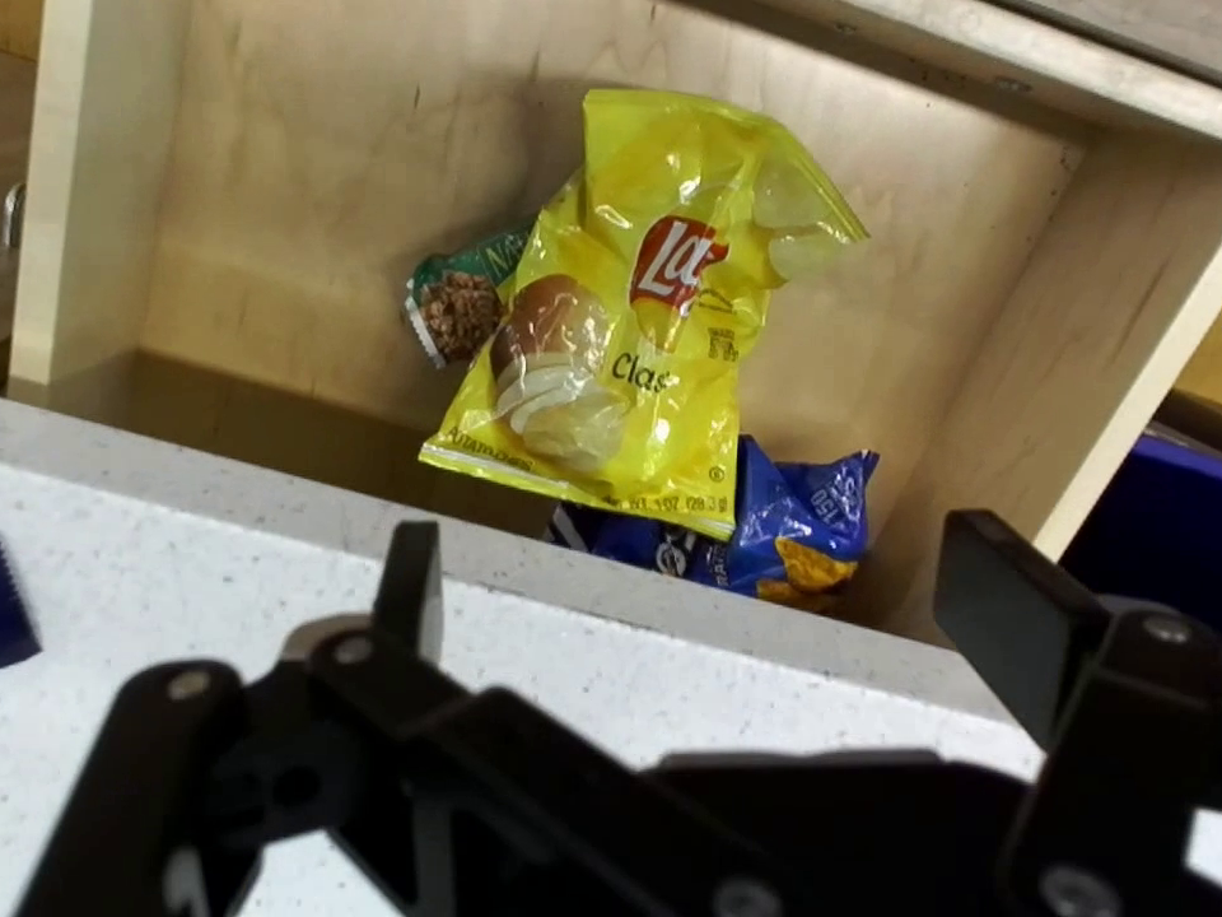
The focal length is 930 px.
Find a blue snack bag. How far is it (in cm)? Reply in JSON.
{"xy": [801, 510], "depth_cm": 38.5}
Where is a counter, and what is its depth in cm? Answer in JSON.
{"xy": [113, 535], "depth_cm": 25.9}
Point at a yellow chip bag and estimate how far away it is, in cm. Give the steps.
Pixel: (642, 331)
Endpoints: (571, 502), (750, 111)
Size in the image = √((750 − 571)² + (502 − 111)²) = 430 px
True size ≈ 15.3 cm
Depth = focal length × true size ÷ size in the image = 930 × 15.3 ÷ 430 = 33.1 cm
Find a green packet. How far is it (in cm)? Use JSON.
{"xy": [463, 299], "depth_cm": 36.8}
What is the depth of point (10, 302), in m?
0.409
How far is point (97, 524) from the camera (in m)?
0.258
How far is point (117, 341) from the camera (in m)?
0.369
